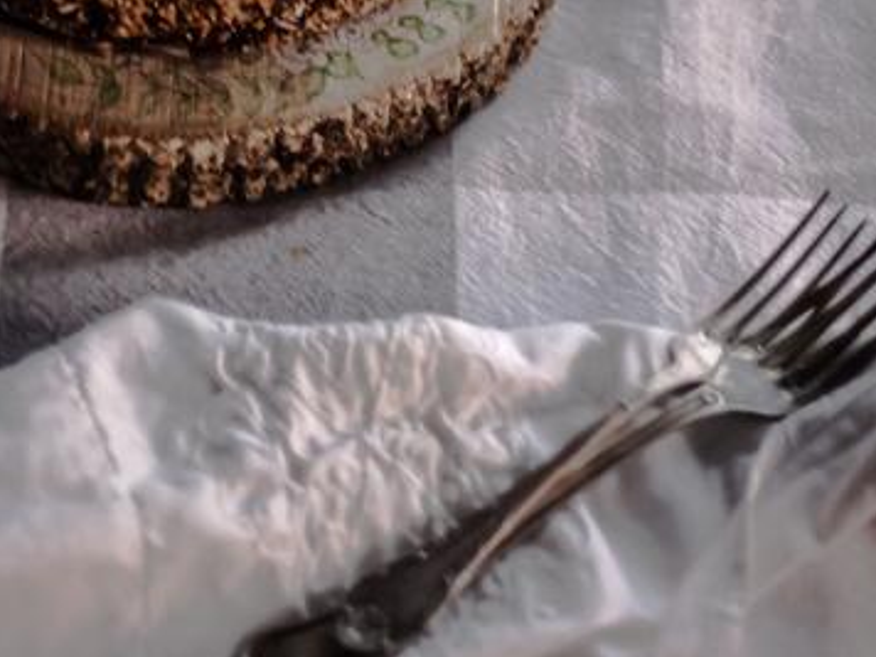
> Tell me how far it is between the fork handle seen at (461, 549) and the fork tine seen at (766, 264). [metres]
Roughly 0.102 meters.
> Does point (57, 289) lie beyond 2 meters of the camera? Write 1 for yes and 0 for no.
0
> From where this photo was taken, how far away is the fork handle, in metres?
0.677 meters from the camera.
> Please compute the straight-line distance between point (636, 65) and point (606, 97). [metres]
Looks like 0.013 meters.
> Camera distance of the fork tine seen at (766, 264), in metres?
The camera is 0.734 meters from the fork tine seen at (766, 264).
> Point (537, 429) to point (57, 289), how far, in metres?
It comes to 0.114 meters.
